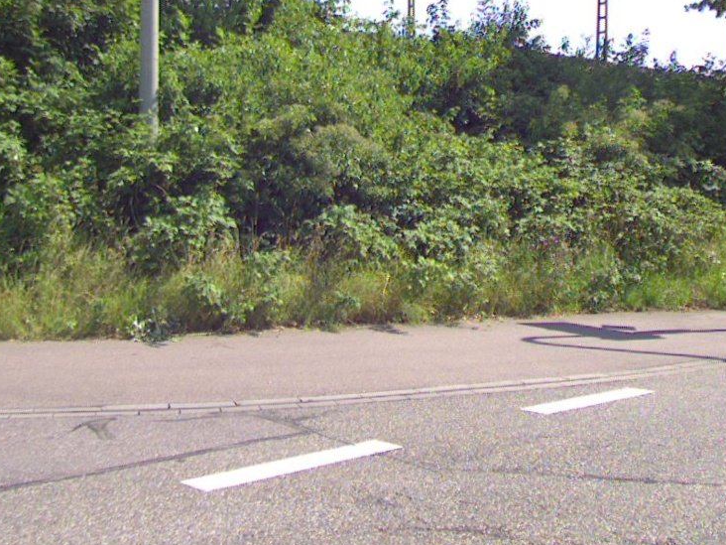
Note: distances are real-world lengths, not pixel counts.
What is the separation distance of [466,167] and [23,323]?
6.64 meters

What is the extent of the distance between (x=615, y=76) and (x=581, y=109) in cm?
253

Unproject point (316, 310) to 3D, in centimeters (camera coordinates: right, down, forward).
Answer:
(-54, 41, 1135)

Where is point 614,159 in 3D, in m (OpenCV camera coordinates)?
(4.33, -1.90, 17.22)

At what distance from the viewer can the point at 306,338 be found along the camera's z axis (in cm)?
1038

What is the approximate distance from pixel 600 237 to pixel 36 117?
27.2ft

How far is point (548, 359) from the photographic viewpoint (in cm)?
958

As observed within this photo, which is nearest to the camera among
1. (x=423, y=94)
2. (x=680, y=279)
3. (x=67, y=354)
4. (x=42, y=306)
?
(x=67, y=354)

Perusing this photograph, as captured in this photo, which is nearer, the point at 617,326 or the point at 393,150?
the point at 617,326

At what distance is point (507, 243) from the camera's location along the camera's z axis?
1405cm

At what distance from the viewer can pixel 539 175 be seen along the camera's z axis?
1503cm

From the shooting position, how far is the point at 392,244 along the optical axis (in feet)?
40.2

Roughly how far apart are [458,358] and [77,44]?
977 cm

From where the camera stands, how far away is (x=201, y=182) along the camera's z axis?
12.0 meters

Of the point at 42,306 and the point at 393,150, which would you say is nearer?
the point at 42,306

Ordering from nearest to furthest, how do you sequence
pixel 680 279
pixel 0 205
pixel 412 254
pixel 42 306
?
1. pixel 42 306
2. pixel 0 205
3. pixel 412 254
4. pixel 680 279

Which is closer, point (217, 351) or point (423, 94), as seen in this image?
point (217, 351)

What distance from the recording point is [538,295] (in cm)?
1353

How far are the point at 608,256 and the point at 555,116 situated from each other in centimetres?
446

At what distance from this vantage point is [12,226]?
1125 centimetres

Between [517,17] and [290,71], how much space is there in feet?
37.5

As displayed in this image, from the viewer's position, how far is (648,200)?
16095 mm

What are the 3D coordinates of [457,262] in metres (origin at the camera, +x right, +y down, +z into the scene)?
(1.25, -0.14, 13.26)
